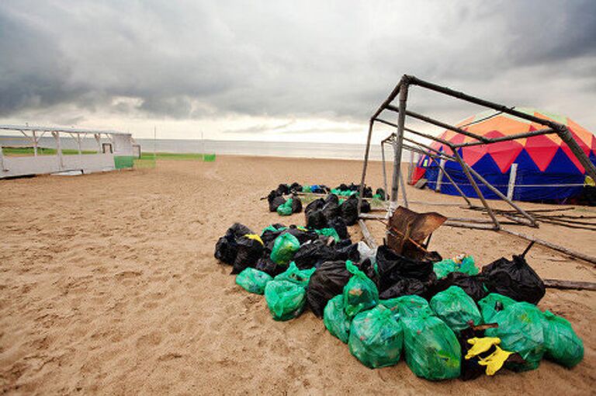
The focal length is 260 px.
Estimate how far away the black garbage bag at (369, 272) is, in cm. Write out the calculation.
Opposite edges: (358, 264), (378, 286)
True span ≈ 35.8 cm
Span in the image = √((378 − 358)² + (286 − 264)²) = 30 px
Depth = focal length × true span ÷ span in the image = 260 × 35.8 ÷ 30 = 310.3 cm
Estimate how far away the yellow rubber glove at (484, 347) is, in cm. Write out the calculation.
Opposite edges: (465, 355), (500, 341)
True span ≈ 30.4 cm
Span in the image = √((500 − 465)² + (355 − 341)²) = 38 px
Depth = focal length × true span ÷ span in the image = 260 × 30.4 ÷ 38 = 208.0 cm
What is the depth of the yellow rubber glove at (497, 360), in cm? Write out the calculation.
Opposite edges: (485, 374), (511, 352)
True span ≈ 26.8 cm
Span in the image = √((511 − 485)² + (374 − 352)²) = 34 px
Depth = focal length × true span ÷ span in the image = 260 × 26.8 ÷ 34 = 204.9 cm
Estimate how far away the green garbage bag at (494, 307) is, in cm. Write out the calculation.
Opposite edges: (484, 322), (512, 299)
True span ≈ 34.9 cm
Span in the image = √((512 − 484)² + (322 − 299)²) = 36 px
Depth = focal length × true span ÷ span in the image = 260 × 34.9 ÷ 36 = 252.1 cm
